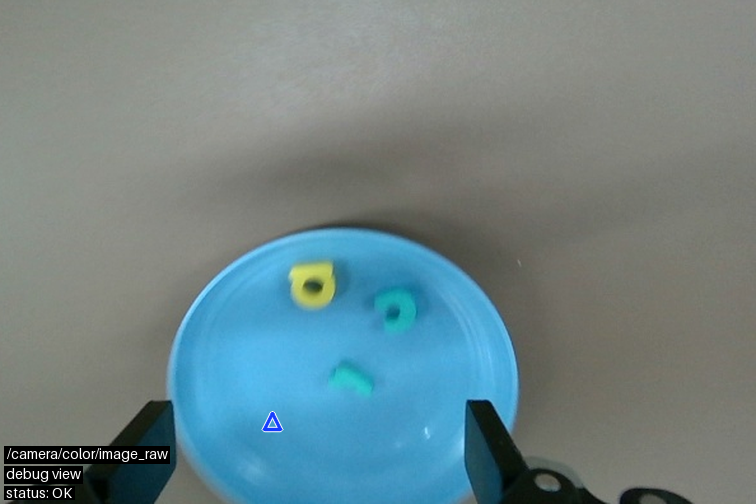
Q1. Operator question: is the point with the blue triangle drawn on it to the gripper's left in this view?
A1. yes

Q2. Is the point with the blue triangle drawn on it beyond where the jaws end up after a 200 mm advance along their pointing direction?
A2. no

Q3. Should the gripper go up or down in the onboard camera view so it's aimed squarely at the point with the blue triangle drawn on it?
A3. down

